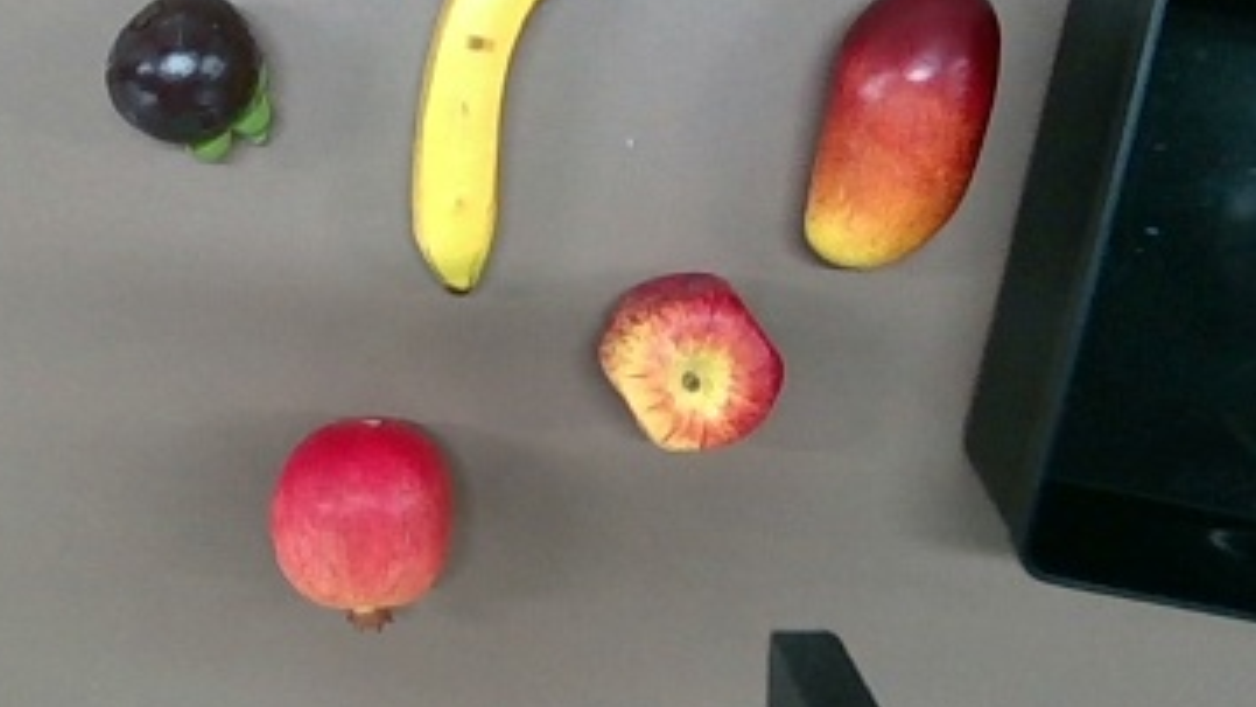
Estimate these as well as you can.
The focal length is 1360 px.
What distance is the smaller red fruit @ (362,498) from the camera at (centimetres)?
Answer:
Looking through the camera, the smaller red fruit @ (362,498) is about 53.7 centimetres away.
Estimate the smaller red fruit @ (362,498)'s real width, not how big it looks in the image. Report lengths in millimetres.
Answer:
A gripper closing on the smaller red fruit @ (362,498) needs an opening of about 72 millimetres.
